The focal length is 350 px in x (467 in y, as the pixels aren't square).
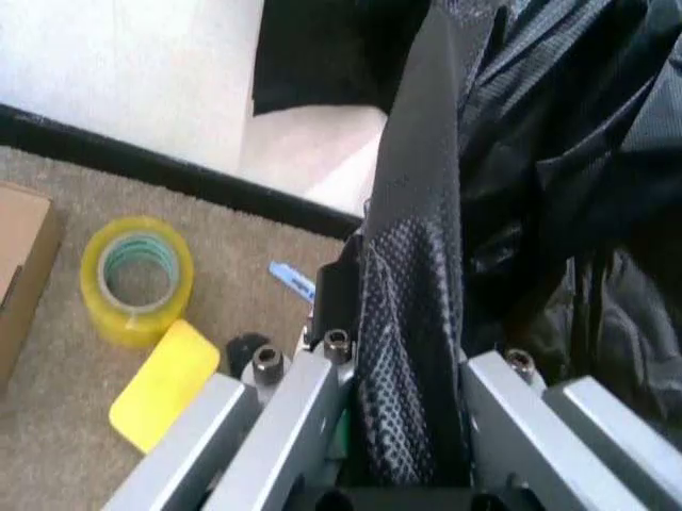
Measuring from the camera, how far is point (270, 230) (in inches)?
23.13

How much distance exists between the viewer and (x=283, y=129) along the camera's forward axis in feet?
1.625

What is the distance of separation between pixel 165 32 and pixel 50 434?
34.5cm

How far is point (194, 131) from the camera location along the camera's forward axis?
483 millimetres

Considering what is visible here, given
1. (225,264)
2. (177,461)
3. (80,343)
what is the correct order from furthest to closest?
(225,264) > (80,343) > (177,461)

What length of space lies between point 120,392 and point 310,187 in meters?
0.335

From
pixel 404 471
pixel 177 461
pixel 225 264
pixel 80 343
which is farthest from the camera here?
pixel 225 264

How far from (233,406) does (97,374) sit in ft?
1.377

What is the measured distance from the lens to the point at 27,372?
37.2cm

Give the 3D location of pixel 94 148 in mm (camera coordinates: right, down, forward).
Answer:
(-339, -111, 472)

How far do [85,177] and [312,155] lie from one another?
0.324m

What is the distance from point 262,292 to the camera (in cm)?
53.9

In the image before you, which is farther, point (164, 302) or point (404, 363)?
point (164, 302)

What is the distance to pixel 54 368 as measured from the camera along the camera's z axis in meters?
0.383

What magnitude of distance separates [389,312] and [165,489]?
0.054 metres

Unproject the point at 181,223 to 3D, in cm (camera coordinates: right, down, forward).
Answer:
(-24.1, -3.8, 52.5)

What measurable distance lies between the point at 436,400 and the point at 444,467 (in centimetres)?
1.3

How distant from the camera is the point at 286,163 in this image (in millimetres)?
535

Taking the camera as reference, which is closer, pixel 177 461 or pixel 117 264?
pixel 177 461

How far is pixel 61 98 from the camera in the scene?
1.406ft

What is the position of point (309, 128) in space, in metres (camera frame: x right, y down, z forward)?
(-0.043, -0.138, 0.497)

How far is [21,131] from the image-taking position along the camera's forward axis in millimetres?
444

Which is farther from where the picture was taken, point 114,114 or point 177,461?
point 114,114
